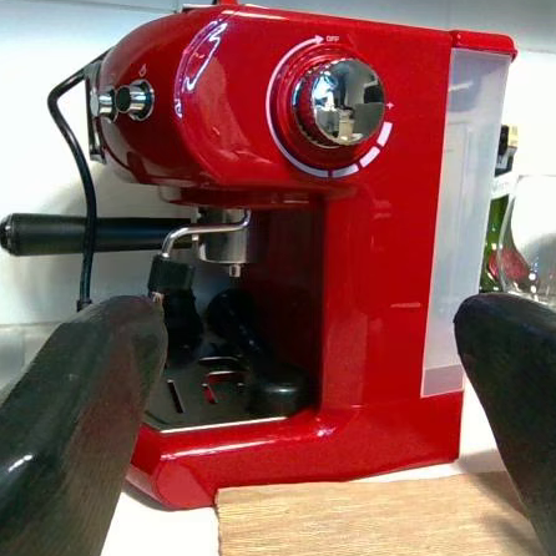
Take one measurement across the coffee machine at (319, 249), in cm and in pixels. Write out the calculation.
Physical size ≈ 26.6 cm
Opposite edges: (290, 12), (347, 478)
Apparent size = √((347 − 290)² + (478 − 12)²) = 469 px
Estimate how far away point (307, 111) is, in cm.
24.8
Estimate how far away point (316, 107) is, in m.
0.25
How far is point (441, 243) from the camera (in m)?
0.30
